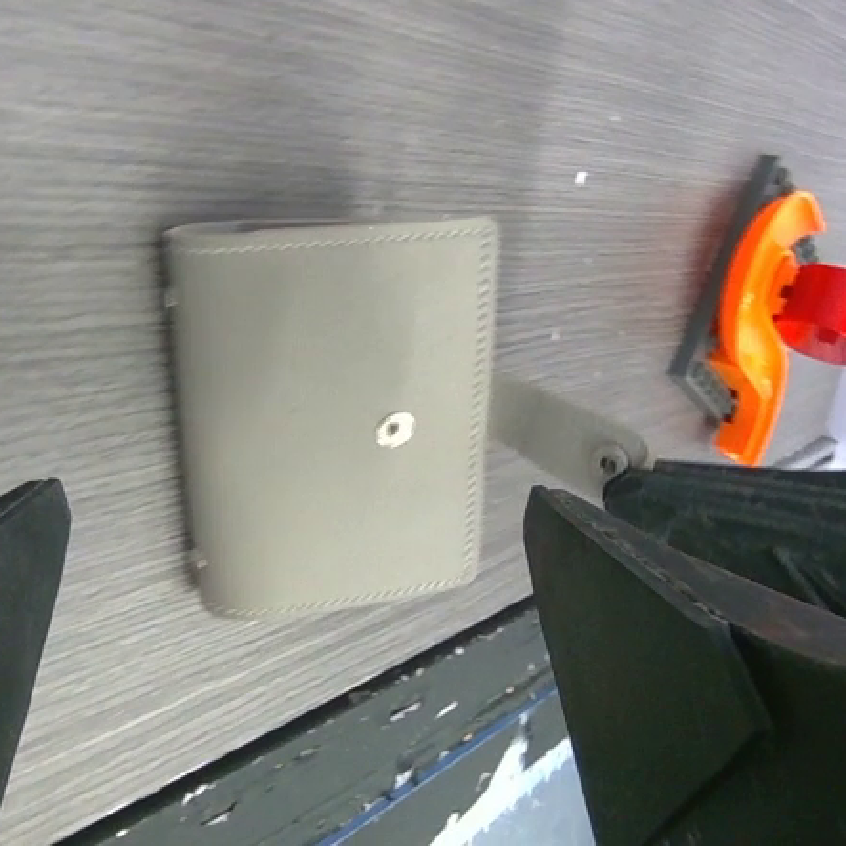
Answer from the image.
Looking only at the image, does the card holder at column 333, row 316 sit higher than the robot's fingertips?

yes

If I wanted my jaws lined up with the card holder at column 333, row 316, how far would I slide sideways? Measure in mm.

9 right

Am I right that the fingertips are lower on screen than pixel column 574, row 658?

no

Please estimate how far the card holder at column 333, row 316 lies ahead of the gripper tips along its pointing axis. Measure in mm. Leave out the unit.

54

